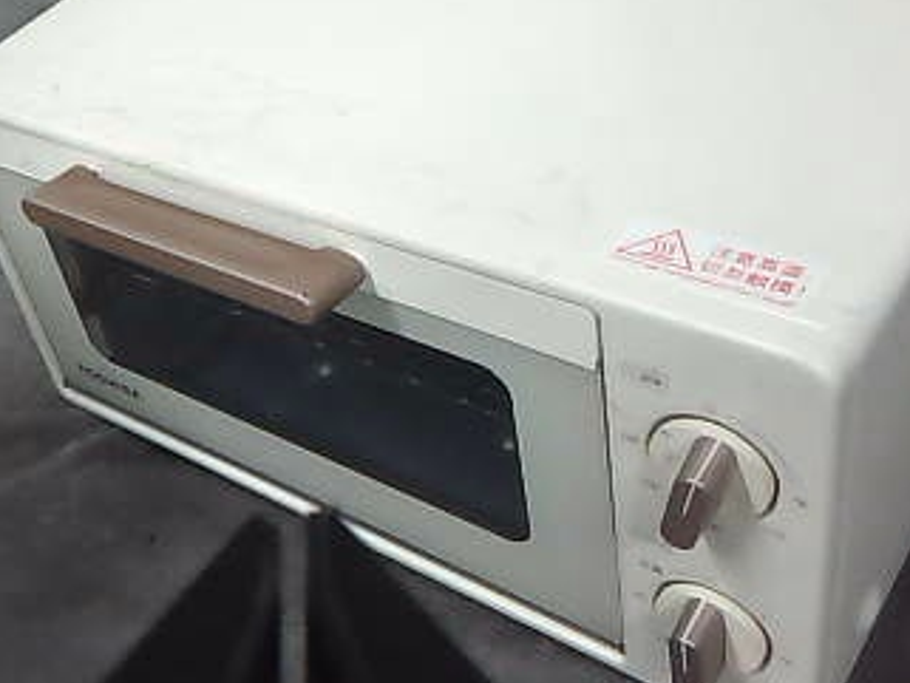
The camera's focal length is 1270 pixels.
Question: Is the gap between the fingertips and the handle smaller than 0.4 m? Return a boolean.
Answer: true

